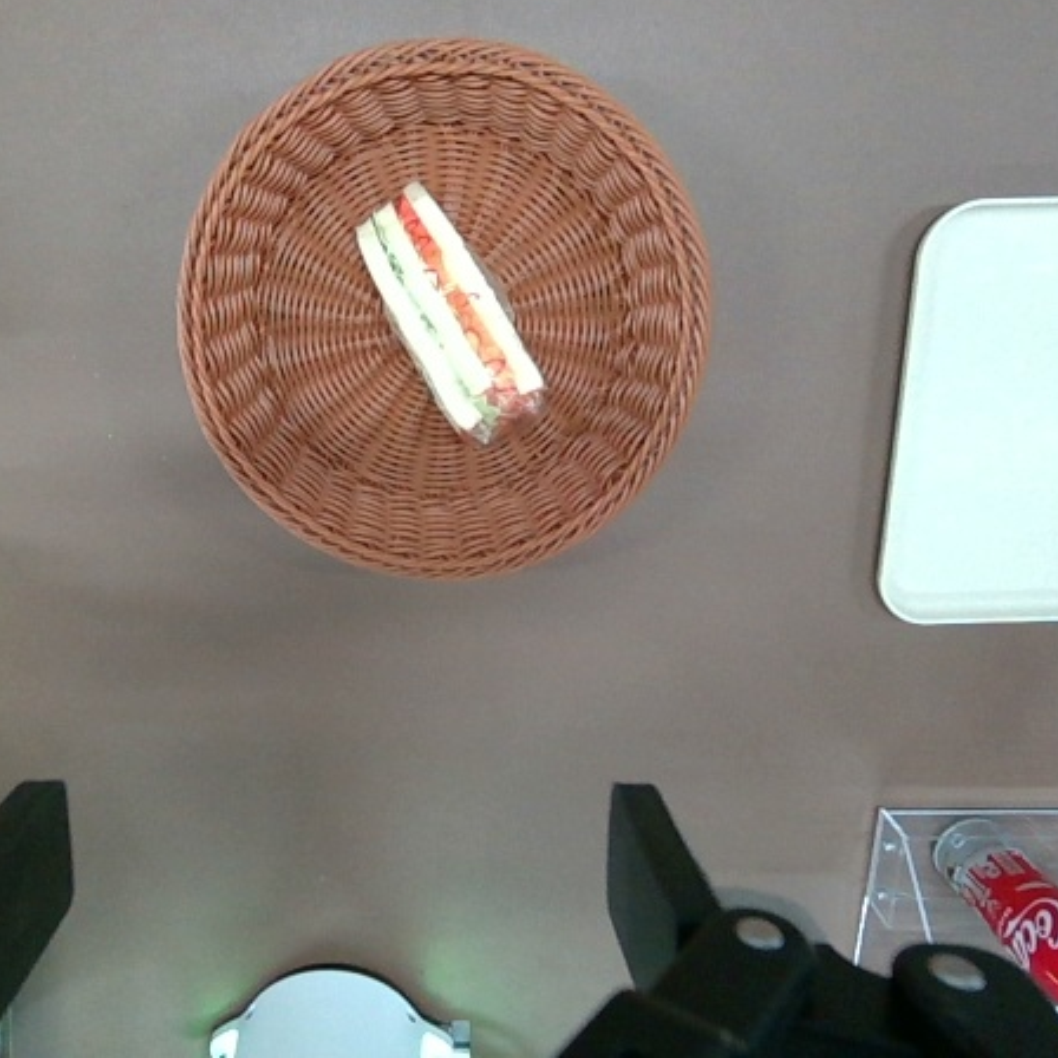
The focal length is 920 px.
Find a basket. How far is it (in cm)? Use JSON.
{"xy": [322, 419], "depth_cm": 56.5}
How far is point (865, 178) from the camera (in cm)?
52.7
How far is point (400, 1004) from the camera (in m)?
0.678
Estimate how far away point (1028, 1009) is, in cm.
9.1
